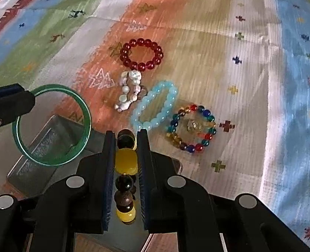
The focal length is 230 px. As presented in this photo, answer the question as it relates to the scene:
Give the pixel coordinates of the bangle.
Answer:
(52, 125)

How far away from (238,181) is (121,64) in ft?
0.795

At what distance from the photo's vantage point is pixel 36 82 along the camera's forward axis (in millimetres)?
326

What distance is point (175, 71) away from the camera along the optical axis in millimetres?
331

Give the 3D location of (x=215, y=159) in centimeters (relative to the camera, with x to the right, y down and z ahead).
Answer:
(7.1, 4.1, 26.0)

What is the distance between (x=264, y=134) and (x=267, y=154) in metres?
0.028

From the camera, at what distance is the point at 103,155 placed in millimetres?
100

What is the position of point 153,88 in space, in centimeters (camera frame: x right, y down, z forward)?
(-0.2, -5.2, 31.4)

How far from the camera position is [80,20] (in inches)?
16.17

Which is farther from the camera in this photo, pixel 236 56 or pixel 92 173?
pixel 236 56

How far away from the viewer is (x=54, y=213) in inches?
2.54

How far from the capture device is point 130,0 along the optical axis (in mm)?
435

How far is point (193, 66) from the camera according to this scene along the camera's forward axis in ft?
1.098

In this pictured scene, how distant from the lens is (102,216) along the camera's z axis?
0.236 ft

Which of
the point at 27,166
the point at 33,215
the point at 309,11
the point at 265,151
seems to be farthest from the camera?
the point at 309,11

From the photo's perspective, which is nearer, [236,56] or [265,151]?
[265,151]

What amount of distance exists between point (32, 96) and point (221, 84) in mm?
250

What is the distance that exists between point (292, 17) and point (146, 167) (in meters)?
0.472
